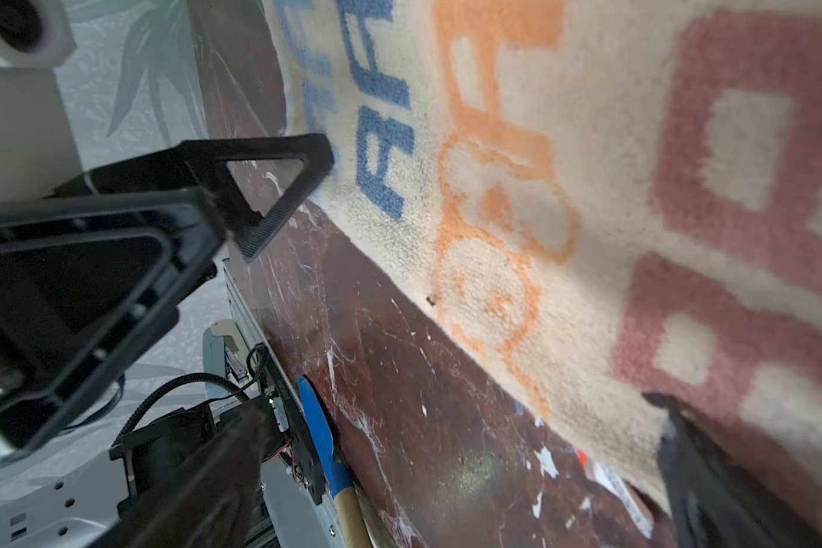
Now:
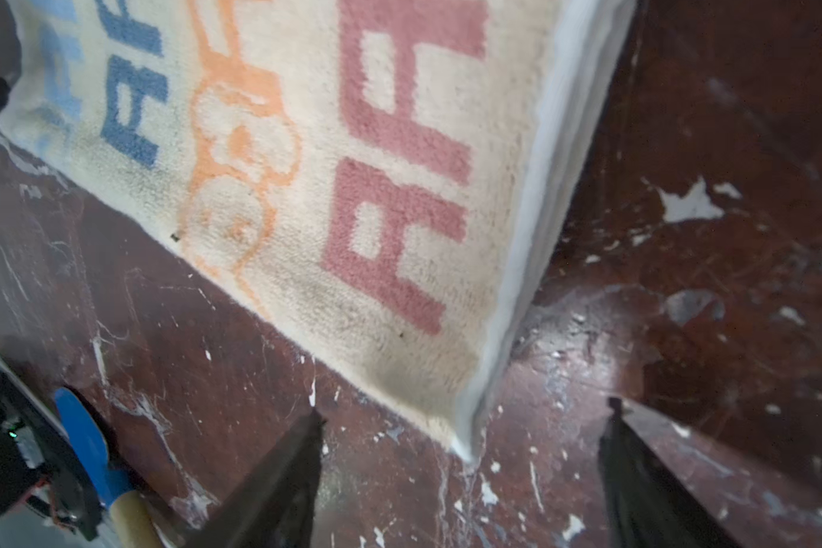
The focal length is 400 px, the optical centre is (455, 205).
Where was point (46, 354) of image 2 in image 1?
[293, 347]
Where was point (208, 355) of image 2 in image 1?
[424, 410]
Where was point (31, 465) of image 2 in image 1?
[281, 428]
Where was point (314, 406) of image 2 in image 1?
[537, 518]
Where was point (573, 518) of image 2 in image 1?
out of view
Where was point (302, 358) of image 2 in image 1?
[528, 463]
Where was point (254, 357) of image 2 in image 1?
[472, 435]
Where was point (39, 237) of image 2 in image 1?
[294, 258]
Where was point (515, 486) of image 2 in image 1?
out of view
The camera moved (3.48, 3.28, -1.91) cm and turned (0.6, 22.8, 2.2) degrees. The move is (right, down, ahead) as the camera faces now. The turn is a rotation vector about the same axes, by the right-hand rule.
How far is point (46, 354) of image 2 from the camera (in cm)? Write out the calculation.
Same point in image 1: (293, 347)
Lens distortion: small, but non-square pixels can throw off triangulation
Depth by eye ~ 33.1 cm
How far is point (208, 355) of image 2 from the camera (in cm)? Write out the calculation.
Same point in image 1: (424, 410)
Lens distortion: small, but non-square pixels can throw off triangulation
Depth by eye ~ 20.5 cm
